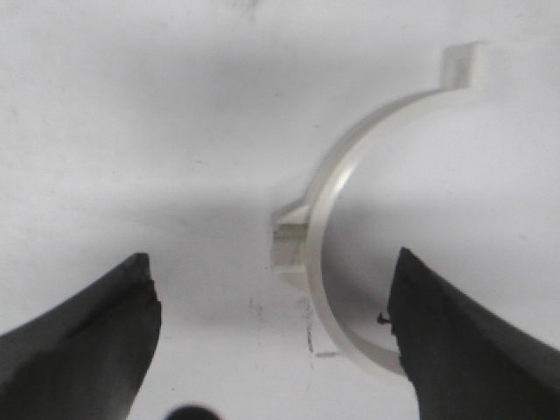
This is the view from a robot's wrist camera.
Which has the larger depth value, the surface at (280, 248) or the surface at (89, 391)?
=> surface at (280, 248)
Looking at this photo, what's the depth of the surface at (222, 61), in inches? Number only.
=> 6.0
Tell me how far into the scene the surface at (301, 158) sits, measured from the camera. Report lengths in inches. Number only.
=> 6.4
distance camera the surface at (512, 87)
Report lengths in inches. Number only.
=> 6.6
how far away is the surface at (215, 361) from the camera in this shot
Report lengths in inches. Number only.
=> 6.9
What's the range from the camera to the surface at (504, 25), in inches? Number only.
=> 6.4
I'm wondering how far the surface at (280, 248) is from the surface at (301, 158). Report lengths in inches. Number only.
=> 1.4
